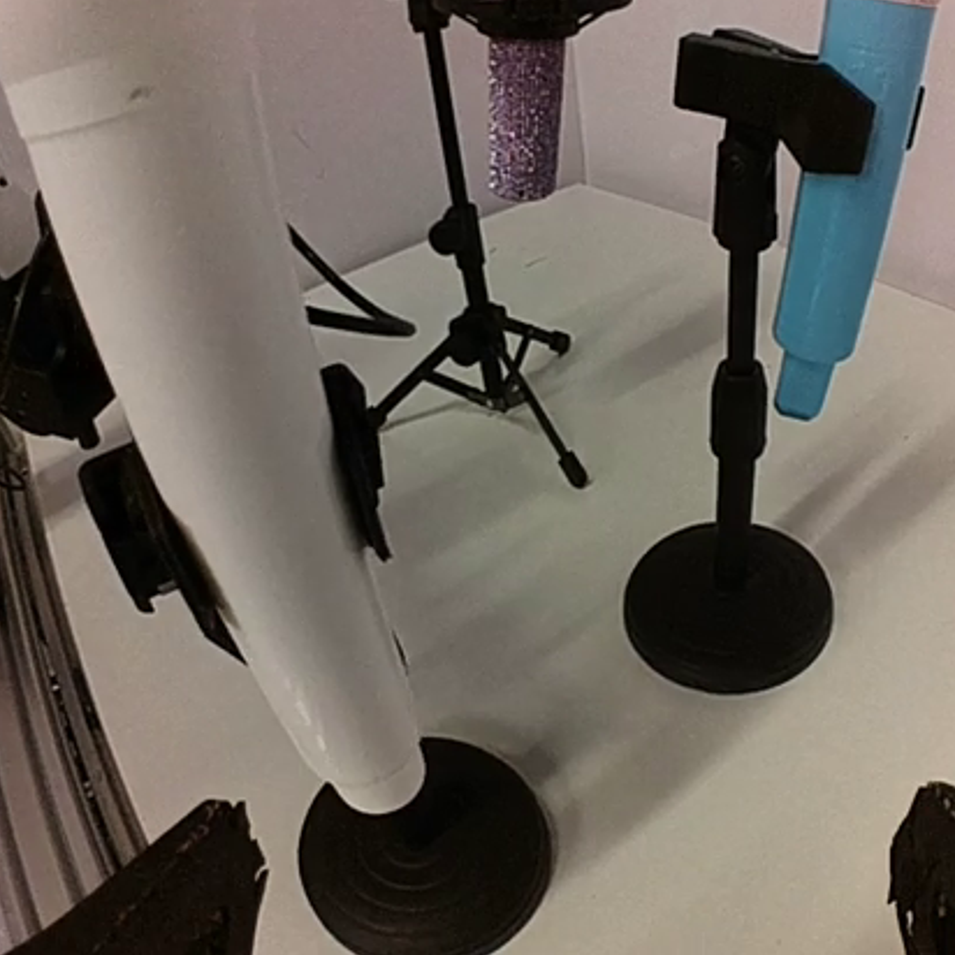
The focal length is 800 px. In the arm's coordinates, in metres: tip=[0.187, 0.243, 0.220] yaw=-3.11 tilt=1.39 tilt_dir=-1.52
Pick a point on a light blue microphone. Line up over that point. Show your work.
Light blue microphone: at (840, 237)
Spot straight below the gripper: below the picture
Offset right in the picture ≈ 0.088 m
Offset up in the picture ≈ 0.194 m
Picture right, in the arm's axes = (cos(yaw), sin(yaw)) = (cos(-3.11), sin(-3.11)) = (-1.000, -0.032)
Picture up, in the arm's axes = (-sin(yaw), cos(yaw)) = (0.032, -1.000)
Move = offset right · picture right + offset up · picture up = 0.088 · (-1.000, -0.032) + 0.194 · (0.032, -1.000) = (-0.082, -0.197) m
Target = tip + move = (0.187, 0.243) + (-0.082, -0.197) = (0.105, 0.046) m
Distance to move = √((-0.082)² + (-0.197)²) = 0.213 m
Already lined up (within 0.02 m)? 0.213 ≥ 0.02, so no
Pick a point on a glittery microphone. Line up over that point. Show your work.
Glittery microphone: at (527, 100)
Spot straight below the gripper: below the picture
Offset right in the picture ≈ -0.021 m
Offset up in the picture ≈ 0.363 m
Picture right, in the arm's axes = (cos(yaw), sin(yaw)) = (cos(-3.11), sin(-3.11)) = (-1.000, -0.032)
Picture up, in the arm's axes = (-sin(yaw), cos(yaw)) = (0.032, -1.000)
Move = offset right · picture right + offset up · picture up = -0.021 · (-1.000, -0.032) + 0.363 · (0.032, -1.000) = (0.033, -0.362) m
Target = tip + move = (0.187, 0.243) + (0.033, -0.362) = (0.220, -0.119) m
Distance to move = √(0.033² + (-0.362)²) = 0.364 m
Already lined up (within 0.02 m)? 0.364 ≥ 0.02, so no
